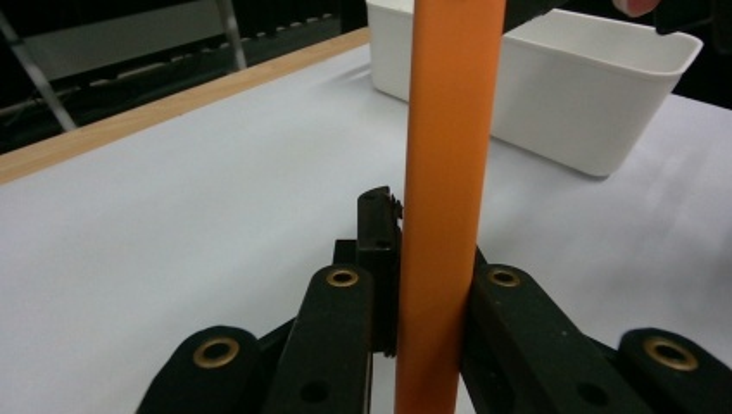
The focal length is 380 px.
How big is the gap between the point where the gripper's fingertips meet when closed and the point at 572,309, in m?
0.168

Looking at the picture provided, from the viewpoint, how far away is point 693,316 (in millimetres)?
221

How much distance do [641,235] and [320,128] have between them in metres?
0.285

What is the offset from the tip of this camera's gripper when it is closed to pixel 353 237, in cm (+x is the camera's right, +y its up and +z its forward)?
(-1.9, -1.4, 15.5)

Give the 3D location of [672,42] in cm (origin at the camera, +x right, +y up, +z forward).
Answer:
(25.1, 13.6, 30.5)

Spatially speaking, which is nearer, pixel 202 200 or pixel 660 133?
pixel 202 200

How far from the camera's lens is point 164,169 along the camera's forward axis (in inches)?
12.93

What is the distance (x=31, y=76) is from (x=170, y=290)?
156.5 cm

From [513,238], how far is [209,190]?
0.240m

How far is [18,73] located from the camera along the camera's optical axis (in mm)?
1340

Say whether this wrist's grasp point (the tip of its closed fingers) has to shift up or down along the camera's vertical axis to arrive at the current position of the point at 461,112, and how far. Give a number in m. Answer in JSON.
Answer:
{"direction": "up", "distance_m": 0.023}

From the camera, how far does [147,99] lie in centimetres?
171.9

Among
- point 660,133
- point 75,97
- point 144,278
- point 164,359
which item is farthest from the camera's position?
point 75,97

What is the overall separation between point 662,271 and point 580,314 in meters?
0.073

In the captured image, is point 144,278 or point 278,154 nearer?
point 144,278

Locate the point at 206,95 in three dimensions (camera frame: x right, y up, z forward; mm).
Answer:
(-195, 137, 457)

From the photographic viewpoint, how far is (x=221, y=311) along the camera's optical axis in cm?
22.5

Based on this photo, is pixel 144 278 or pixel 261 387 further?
pixel 144 278

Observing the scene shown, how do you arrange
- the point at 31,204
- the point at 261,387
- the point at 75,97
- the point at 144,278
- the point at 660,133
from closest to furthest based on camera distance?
the point at 261,387
the point at 144,278
the point at 31,204
the point at 660,133
the point at 75,97

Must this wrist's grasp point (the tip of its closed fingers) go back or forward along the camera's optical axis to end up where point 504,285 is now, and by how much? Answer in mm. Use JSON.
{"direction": "back", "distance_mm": 41}

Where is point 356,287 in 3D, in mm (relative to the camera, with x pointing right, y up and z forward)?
(-2, -16, 74)

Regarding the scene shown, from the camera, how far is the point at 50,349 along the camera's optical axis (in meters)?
0.209

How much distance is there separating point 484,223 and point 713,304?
142 mm

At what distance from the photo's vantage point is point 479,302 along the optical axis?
71 mm

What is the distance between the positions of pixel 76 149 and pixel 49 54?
1338 mm

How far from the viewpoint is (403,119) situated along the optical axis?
385mm

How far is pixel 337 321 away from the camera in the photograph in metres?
0.063
